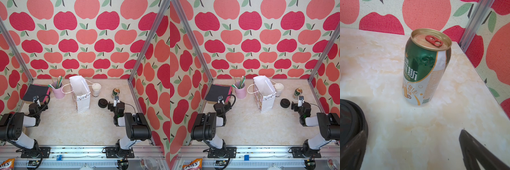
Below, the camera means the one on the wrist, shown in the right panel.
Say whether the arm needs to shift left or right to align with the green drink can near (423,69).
Right.
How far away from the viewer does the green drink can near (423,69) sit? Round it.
Around 0.12 m.
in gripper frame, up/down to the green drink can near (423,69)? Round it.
Up: 0.05 m.
